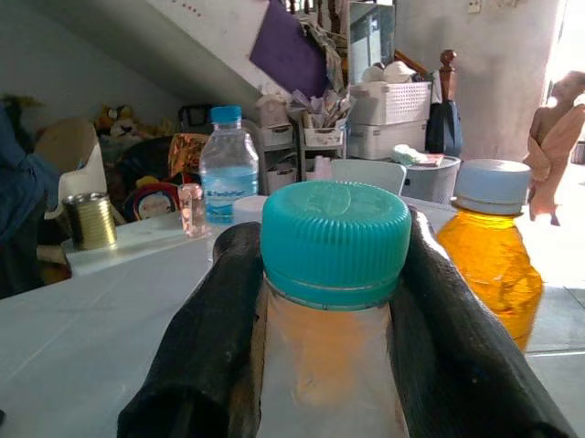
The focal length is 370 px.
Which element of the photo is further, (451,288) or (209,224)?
(209,224)

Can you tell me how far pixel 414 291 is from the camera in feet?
0.225

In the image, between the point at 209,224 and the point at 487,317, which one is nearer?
the point at 487,317

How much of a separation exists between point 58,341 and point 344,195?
393 mm

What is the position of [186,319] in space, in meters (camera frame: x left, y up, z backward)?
(0.017, -0.017, -0.061)

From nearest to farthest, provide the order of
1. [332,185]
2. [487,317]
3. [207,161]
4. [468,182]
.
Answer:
1. [487,317]
2. [332,185]
3. [468,182]
4. [207,161]

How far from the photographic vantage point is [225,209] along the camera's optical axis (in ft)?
1.280

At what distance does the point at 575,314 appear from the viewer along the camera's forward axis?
0.372 m

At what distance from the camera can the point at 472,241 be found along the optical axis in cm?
18.3

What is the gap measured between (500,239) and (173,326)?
0.548ft

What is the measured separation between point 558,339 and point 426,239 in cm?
35.1

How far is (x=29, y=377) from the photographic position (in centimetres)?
31.6

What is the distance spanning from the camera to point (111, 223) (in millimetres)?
1229

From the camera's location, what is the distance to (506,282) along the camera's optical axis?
0.178 metres

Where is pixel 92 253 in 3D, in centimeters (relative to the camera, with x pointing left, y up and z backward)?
(63.8, -12.2, -119.1)

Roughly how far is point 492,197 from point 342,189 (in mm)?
124

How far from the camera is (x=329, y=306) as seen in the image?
2.75 inches

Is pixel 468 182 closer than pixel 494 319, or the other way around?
pixel 494 319

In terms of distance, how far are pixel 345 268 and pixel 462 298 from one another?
0.81 inches

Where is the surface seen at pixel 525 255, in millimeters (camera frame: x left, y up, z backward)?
(-114, -20, -181)

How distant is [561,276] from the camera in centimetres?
44.3

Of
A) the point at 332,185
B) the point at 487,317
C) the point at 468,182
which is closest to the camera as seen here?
the point at 487,317
